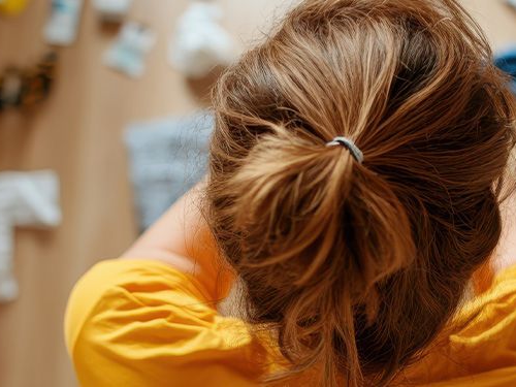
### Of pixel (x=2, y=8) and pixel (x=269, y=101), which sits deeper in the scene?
Pixel (x=2, y=8) is deeper.

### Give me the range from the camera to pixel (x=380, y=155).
The camera is 4.9 feet from pixel (x=380, y=155).

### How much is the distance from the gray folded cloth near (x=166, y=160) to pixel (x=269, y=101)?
Roughly 4.4 feet.

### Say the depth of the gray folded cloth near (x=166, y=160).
I'd say 9.3 feet.

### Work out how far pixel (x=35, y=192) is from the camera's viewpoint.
It's 9.3 feet away.

